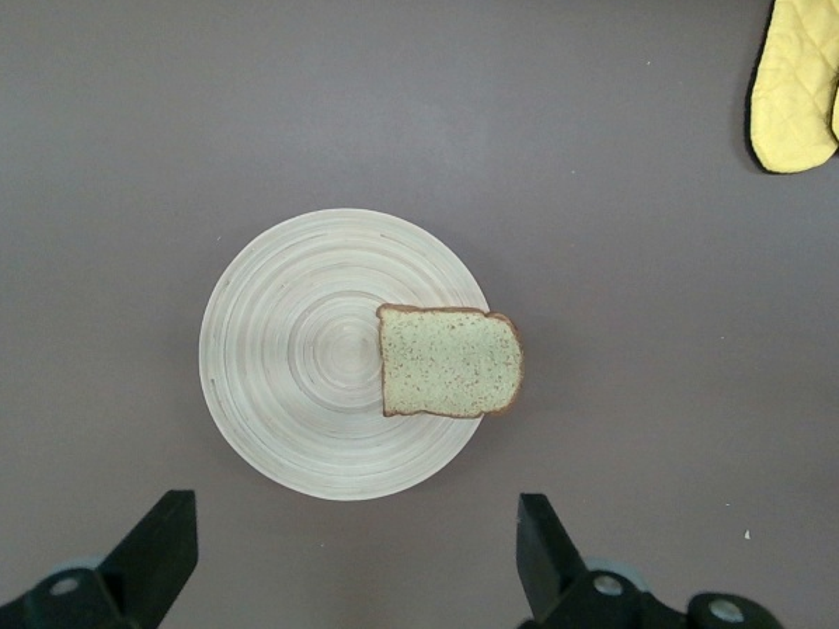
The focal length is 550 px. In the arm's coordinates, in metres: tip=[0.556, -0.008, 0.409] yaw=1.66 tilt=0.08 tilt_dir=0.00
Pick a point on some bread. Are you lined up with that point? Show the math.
Bread: pixel (451, 361)
Going straight down, the gripper lands at: (387, 295)
Offset right in the picture ~ 0.063 m
Offset up in the picture ~ -0.061 m
Picture right, in the arm's axes = (cos(yaw), sin(yaw)) = (cos(1.66), sin(1.66)) = (-0.089, 0.996)
Picture up, in the arm's axes = (-sin(yaw), cos(yaw)) = (-0.996, -0.089)
Move = offset right * picture right + offset up * picture up = 0.063 * (-0.089, 0.996) + (-0.061) * (-0.996, -0.089) = (0.055, 0.068) m
Target = tip + move = (0.556, -0.008) + (0.055, 0.068) = (0.611, 0.060) m
Distance to move = sqrt(0.055**2 + 0.068**2) = 0.087 m
Lined up (within 0.02 m)? 0.087 >= 0.02, so no
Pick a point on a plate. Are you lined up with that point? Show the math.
Plate: pixel (288, 334)
Going straight down, the gripper lands at: (387, 295)
Offset right in the picture ~ -0.103 m
Offset up in the picture ~ -0.039 m
Picture right, in the arm's axes = (cos(yaw), sin(yaw)) = (cos(1.66), sin(1.66)) = (-0.089, 0.996)
Picture up, in the arm's axes = (-sin(yaw), cos(yaw)) = (-0.996, -0.089)
Move = offset right * picture right + offset up * picture up = -0.103 * (-0.089, 0.996) + (-0.039) * (-0.996, -0.089) = (0.048, -0.099) m
Target = tip + move = (0.556, -0.008) + (0.048, -0.099) = (0.604, -0.107) m
Distance to move = sqrt(0.048**2 + (-0.099)**2) = 0.110 m
Lined up (within 0.02 m)? 0.110 >= 0.02, so no
